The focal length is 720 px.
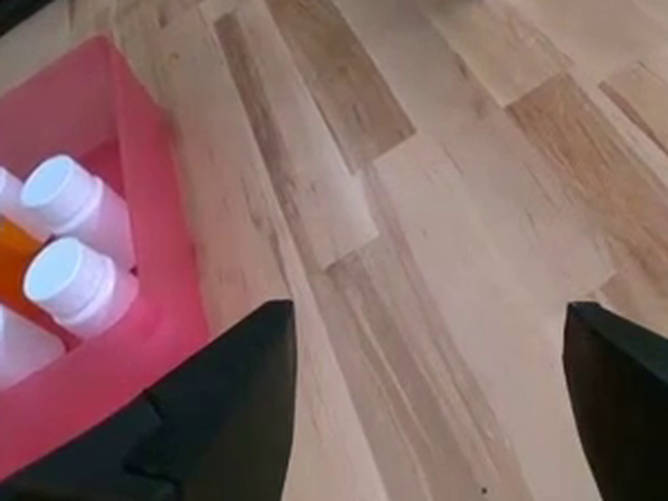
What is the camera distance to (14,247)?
42.4 centimetres

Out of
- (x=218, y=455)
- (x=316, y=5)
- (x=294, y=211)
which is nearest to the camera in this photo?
(x=218, y=455)

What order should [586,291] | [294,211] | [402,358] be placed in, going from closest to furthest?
[586,291], [402,358], [294,211]

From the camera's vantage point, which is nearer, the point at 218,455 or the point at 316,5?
the point at 218,455

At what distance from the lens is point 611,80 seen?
1.147 feet

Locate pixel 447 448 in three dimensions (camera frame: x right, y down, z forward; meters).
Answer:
(0.046, 0.079, 0.293)

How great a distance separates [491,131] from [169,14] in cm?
34.9

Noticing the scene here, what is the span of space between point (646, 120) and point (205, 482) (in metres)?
0.32

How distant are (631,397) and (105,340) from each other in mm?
287

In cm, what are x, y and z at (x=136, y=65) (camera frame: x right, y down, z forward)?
(-15.8, -15.0, 58.1)

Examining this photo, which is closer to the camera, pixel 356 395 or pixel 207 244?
pixel 356 395

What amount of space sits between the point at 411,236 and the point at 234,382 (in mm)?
283

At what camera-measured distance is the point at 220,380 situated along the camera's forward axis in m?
0.08

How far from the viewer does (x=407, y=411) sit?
0.31 m

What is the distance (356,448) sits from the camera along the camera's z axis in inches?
12.28

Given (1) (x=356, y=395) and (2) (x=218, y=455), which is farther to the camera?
(1) (x=356, y=395)

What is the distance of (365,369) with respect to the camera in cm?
33.0

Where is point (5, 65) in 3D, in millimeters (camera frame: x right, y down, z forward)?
(-316, -179, 700)

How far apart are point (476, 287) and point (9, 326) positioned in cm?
24.6

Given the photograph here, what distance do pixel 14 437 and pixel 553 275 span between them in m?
0.27

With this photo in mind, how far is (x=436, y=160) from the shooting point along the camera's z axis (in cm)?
37.6

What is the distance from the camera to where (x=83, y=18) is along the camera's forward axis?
2.222 ft

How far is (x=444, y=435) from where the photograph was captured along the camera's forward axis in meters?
0.30
